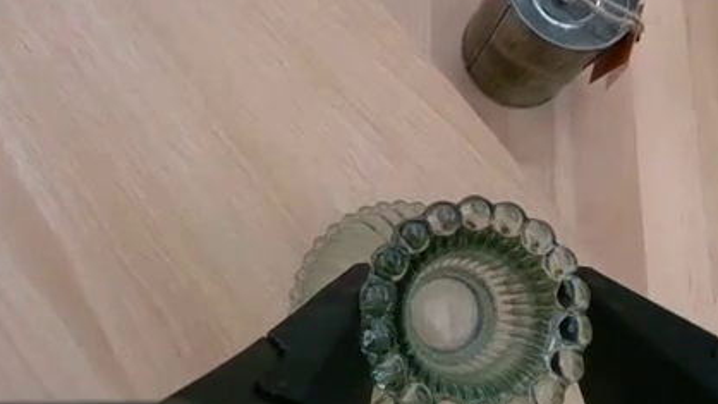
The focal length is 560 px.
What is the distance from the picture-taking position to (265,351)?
0.072 m

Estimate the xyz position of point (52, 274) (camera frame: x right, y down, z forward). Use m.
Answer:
(-0.094, 0.022, 0.184)

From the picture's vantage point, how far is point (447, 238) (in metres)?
0.093

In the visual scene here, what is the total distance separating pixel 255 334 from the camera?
7.25 inches

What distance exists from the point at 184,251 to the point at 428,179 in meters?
0.084

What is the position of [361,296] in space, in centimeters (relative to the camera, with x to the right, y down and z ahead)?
(0.1, 1.5, 9.0)

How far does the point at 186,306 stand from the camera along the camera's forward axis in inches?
7.27

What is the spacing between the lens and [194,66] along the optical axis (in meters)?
0.198

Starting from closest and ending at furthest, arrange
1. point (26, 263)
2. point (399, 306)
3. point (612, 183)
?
1. point (399, 306)
2. point (26, 263)
3. point (612, 183)

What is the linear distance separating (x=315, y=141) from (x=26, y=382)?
0.113 meters

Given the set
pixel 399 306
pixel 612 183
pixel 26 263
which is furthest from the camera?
pixel 612 183

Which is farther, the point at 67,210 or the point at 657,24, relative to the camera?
the point at 657,24

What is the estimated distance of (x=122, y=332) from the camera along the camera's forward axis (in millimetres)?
182

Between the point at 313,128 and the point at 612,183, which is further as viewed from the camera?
the point at 612,183

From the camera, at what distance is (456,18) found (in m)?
0.368

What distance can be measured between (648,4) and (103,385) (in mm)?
401

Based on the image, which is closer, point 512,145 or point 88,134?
point 88,134

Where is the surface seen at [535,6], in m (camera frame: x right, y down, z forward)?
(0.091, -0.101, 0.276)

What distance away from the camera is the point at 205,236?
0.618ft

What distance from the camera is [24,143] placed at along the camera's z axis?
191 millimetres

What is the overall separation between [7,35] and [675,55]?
0.387 m

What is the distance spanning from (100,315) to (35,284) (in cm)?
2.2

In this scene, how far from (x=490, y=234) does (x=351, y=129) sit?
0.364 ft
